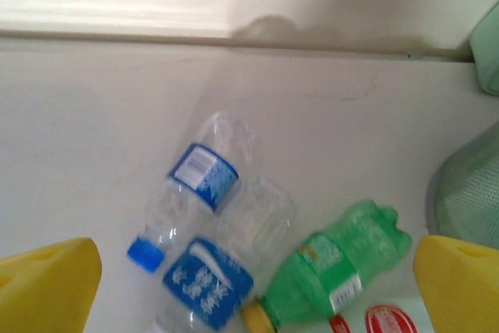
Q1. If the blue-capped bottle @ [203, 179] is struck on the side facing toward the green bottle @ [329, 270], which way does it get knocked from the camera's view, left or right?
A1. Left

Q2. After rotating the frame by 180°, which direction from the green bottle @ [329, 270], right or left, would you look to find the blue-capped bottle @ [203, 179]?
A2. Right

